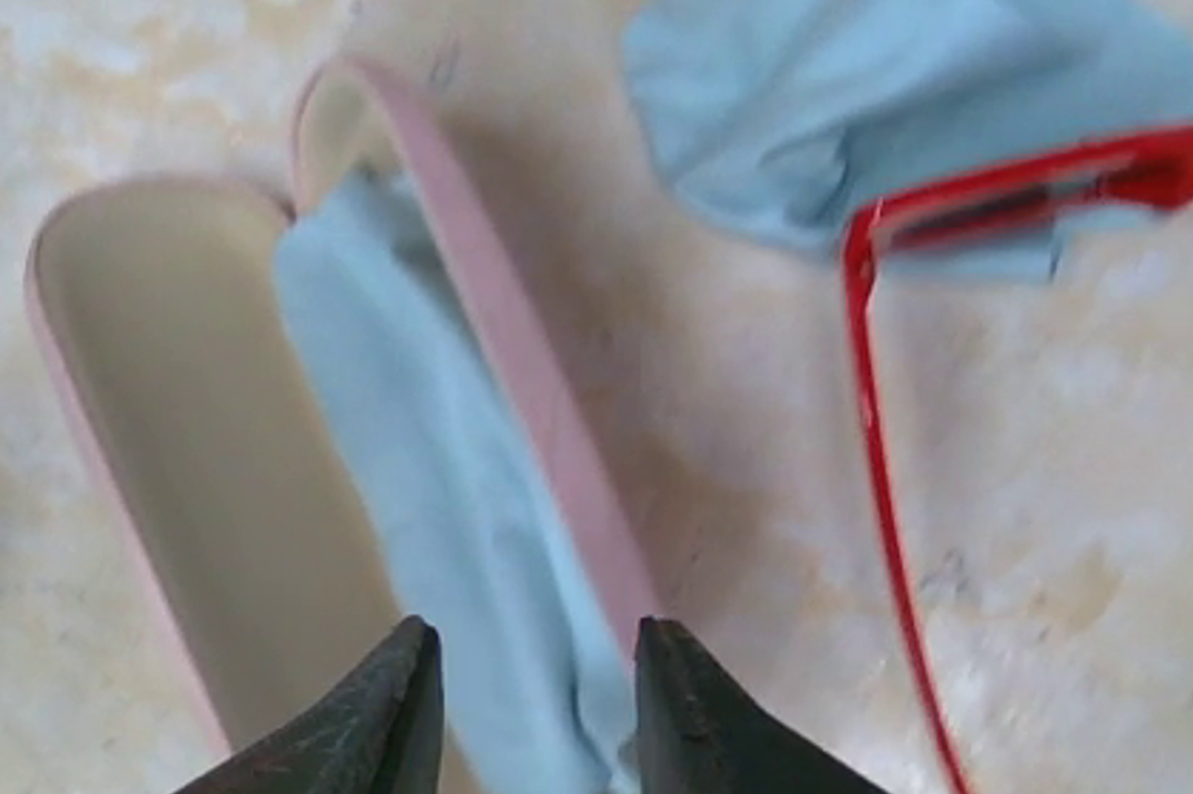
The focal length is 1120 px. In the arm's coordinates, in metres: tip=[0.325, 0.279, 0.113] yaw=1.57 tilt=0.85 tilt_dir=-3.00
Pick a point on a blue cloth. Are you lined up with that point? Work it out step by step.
Blue cloth: at (437, 451)
Spot straight below the gripper: (604, 582)
Offset right in the image ≈ -0.038 m
Offset up in the image ≈ 0.024 m
Image right, in the arm's axes = (cos(yaw), sin(yaw)) = (cos(1.57), sin(1.57)) = (0.001, 1.000)
Image up, in the arm's axes = (-sin(yaw), cos(yaw)) = (-1.000, 0.001)
Move = offset right × image right + offset up × image up = -0.038 × (0.001, 1.000) + 0.024 × (-1.000, 0.001) = (-0.024, -0.038) m
New position = tip + move = (0.325, 0.279) + (-0.024, -0.038) = (0.301, 0.241) m
Length of the move = √((-0.024)² + (-0.038)²) = 0.045 m
Lined up (within 0.02 m)? 0.045 ≥ 0.02, so no
